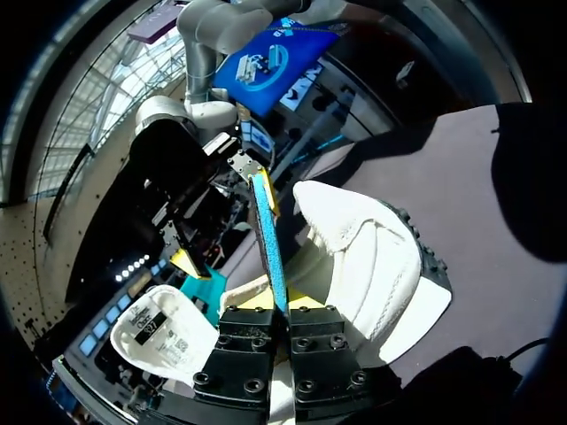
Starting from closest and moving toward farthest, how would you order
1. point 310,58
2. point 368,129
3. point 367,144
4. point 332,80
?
point 367,144 < point 310,58 < point 368,129 < point 332,80

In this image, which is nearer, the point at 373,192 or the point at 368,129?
the point at 373,192

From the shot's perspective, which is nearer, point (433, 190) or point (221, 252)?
point (433, 190)

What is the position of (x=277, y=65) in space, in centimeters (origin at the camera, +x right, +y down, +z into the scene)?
(-3.4, -123.2, 115.5)

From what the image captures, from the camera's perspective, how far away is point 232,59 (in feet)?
3.75

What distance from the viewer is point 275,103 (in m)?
1.34

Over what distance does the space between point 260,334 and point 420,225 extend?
0.17 meters

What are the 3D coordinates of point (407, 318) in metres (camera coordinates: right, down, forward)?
(0.081, 0.065, 0.087)

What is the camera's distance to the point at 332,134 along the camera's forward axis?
3.39m

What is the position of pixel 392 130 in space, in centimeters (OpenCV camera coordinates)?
(23.1, -18.1, 31.4)

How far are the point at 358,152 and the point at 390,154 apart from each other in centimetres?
14.0

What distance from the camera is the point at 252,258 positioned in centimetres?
60.9

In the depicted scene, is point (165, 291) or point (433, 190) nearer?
point (165, 291)

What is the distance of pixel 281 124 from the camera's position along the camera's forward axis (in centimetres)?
380.2

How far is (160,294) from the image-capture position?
0.12 m

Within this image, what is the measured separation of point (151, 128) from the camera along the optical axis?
13.1cm

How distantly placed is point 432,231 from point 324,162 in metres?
0.52

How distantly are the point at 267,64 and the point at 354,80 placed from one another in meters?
0.78

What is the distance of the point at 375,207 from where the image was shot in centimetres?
9.7

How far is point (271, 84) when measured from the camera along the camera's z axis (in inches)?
49.24

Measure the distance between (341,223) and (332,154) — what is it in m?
0.56

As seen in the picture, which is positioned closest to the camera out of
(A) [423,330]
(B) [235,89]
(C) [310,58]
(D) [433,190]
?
(A) [423,330]

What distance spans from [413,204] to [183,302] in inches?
9.56
